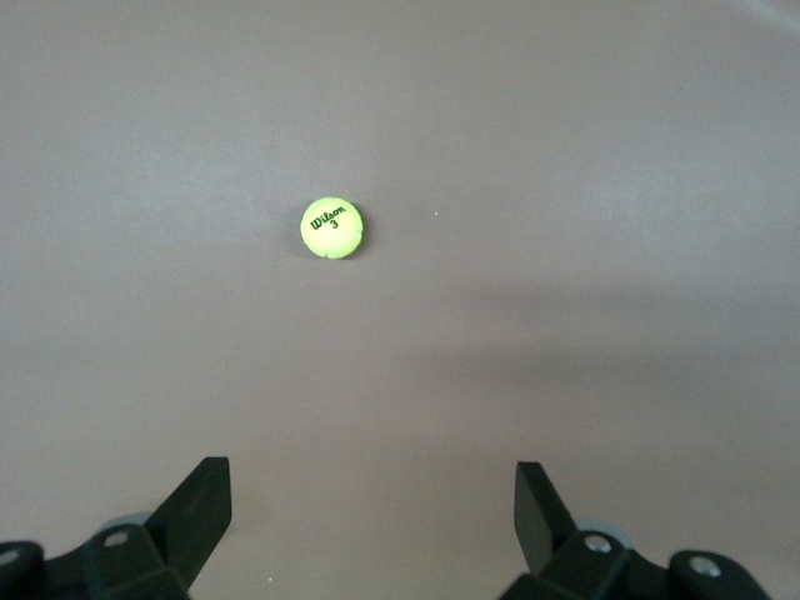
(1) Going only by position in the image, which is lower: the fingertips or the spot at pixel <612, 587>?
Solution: the spot at pixel <612, 587>
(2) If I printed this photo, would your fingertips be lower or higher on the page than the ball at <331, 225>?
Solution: lower
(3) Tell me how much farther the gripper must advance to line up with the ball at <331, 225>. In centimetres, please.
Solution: around 37.5 centimetres
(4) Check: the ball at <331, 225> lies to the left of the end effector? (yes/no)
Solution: yes
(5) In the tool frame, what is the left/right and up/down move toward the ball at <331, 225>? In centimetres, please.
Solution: 6.9 centimetres to the left / 11.7 centimetres up
